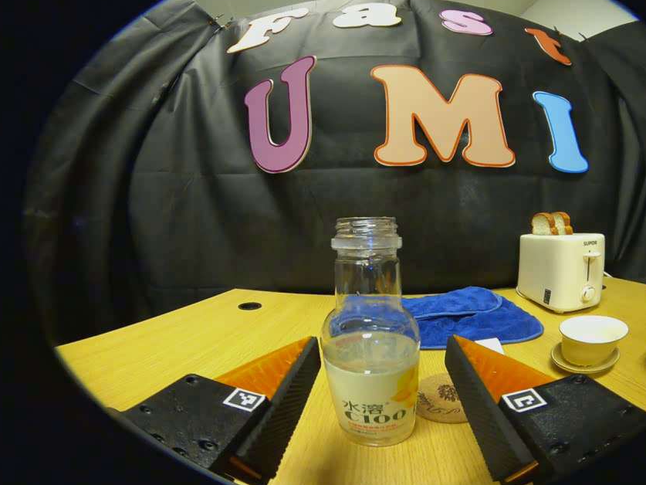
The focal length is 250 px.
Query: Estimate the camera's range to pixel [474, 384]. Use meters.
Result: Maybe 0.077 m.
Query: From the white toaster at [561, 271], how far is the folded blue cloth at [474, 315], in meters?
Result: They're about 0.182 m apart.
Query: Is the separation between the folded blue cloth at [474, 315] and the camera under 0.2 m? (yes/no)
Result: No
Query: Camera-to-round cork coaster at [441, 398] range, in meters?
Result: Estimated at 0.172 m.
Query: Let me know the depth of pixel [343, 95]. Use meters.
Result: The camera is 0.492 m from pixel [343, 95].
Query: Range to pixel [456, 209], in meters?
Result: Around 0.475 m.
Query: For pixel [218, 215] and the white toaster at [561, 271], whose distance to the camera is larger?
Result: That would be pixel [218, 215].
